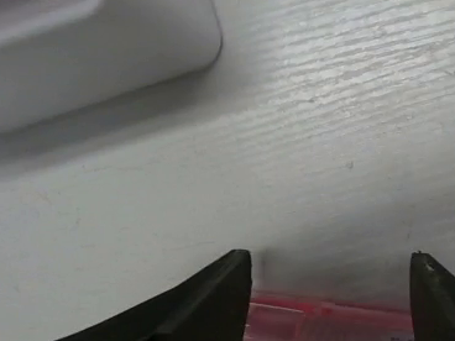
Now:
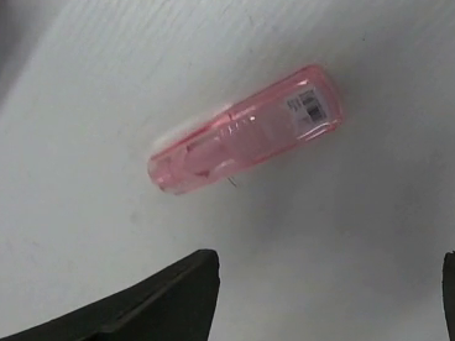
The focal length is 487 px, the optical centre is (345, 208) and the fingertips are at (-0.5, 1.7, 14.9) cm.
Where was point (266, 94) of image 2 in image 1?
[377, 315]
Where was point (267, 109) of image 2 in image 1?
[366, 330]
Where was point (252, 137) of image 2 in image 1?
out of view
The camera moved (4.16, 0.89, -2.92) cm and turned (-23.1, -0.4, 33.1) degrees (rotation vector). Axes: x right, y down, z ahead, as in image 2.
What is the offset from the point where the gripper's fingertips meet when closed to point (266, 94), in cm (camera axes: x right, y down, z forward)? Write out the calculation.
In image 1: (377, 315)
Lens distortion: small
Corrected for the turn = (377, 315) rotated by (23.1, 0.4, -33.1) degrees = (378, 91)
Disparity in x = 378 - 266 = 112 px
Pixels from centre = 378 - 345 = 33 px
Depth = (focal length · move right - pixels from centre · move ahead) / disparity = (487 · 4.16 - 33 · (-2.92)) / 112 = (2025.92 - (-96.36)) / 112 = 2122.28 / 112 = 18.9 cm
Right of the camera = (x - centre x) · depth / focal length = (266 - 345) · 18.9 / 487 = -3.1 cm
Down from the camera = (y - centre y) · depth / focal length = (94 - 208) · 18.9 / 487 = -4.4 cm
Offset = (right, down, depth) - fingertips = (-3.1, -4.4, 18.9) - (-0.5, 1.7, 14.9) = (-2.6, -6.1, 4.0) cm
Between the fingers? no
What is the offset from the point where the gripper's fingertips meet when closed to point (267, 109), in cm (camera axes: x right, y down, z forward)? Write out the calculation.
In image 1: (366, 330)
Lens distortion: small
Corrected for the turn = (366, 330) rotated by (23.1, 0.4, -33.1) degrees = (376, 109)
Disparity in x = 376 - 267 = 109 px
Pixels from centre = 376 - 345 = 31 px
Depth = (focal length · move right - pixels from centre · move ahead) / disparity = (487 · 4.16 - 31 · (-2.92)) / 109 = (2025.92 - (-90.52)) / 109 = 2116.44 / 109 = 19.4 cm
Right of the camera = (x - centre x) · depth / focal length = (267 - 345) · 19.4 / 487 = -3.1 cm
Down from the camera = (y - centre y) · depth / focal length = (109 - 208) · 19.4 / 487 = -3.9 cm
Offset = (right, down, depth) - fingertips = (-3.1, -3.9, 19.4) - (-0.5, 1.7, 14.9) = (-2.6, -5.6, 4.5) cm
Between the fingers? no
